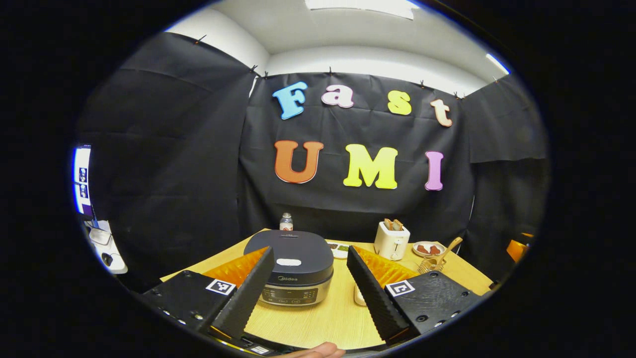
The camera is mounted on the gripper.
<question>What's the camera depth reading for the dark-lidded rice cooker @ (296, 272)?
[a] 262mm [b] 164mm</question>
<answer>a</answer>
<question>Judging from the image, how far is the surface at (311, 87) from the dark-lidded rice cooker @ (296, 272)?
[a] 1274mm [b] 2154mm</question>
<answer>a</answer>
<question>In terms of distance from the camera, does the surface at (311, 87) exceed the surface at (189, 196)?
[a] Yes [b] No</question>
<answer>a</answer>
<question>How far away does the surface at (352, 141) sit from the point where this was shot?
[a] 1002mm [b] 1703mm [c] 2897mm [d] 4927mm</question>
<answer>a</answer>
